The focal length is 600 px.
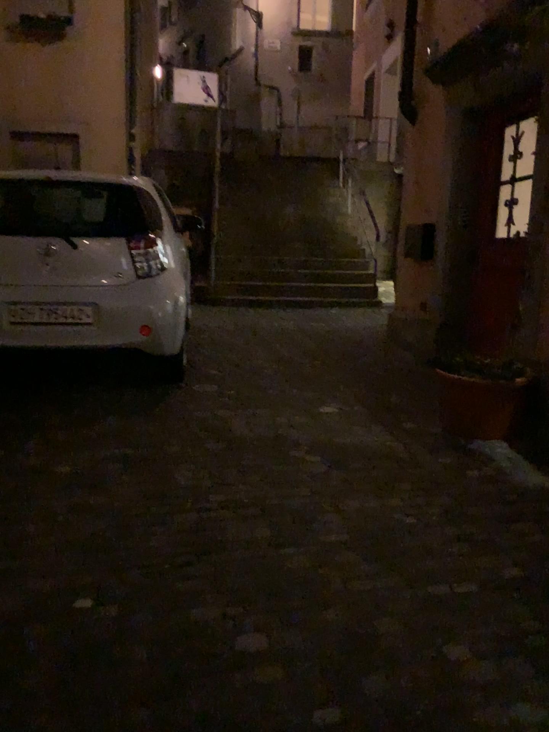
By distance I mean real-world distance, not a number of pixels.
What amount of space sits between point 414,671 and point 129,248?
118 inches

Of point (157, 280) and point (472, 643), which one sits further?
point (157, 280)

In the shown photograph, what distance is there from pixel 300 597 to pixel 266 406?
1.86m

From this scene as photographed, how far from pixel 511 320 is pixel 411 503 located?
5.75 feet

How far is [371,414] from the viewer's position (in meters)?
3.71

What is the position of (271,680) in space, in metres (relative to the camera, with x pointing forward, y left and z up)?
(1.67, 0.00, -0.89)

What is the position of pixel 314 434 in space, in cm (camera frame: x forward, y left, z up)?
(338, -23, -43)

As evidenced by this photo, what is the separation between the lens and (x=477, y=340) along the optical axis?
3.73m

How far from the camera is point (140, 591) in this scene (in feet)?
6.63

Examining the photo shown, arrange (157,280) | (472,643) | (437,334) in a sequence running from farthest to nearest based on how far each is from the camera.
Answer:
1. (437,334)
2. (157,280)
3. (472,643)

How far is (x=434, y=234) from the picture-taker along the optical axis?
495 cm

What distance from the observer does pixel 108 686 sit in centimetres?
164

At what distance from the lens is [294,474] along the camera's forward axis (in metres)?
2.90

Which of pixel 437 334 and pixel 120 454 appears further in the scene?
pixel 437 334

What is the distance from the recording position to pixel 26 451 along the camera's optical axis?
3.09m

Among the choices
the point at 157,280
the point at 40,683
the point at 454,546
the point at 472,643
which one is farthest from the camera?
the point at 157,280

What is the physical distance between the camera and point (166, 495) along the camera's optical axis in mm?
2686

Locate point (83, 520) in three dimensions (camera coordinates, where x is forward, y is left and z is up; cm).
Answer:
(246, 78, -66)

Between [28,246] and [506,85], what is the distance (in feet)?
10.7

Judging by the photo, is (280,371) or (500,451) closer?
(500,451)

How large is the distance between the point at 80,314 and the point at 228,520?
195 cm

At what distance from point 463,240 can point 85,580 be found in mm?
3695

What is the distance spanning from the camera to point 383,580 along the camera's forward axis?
2111 mm
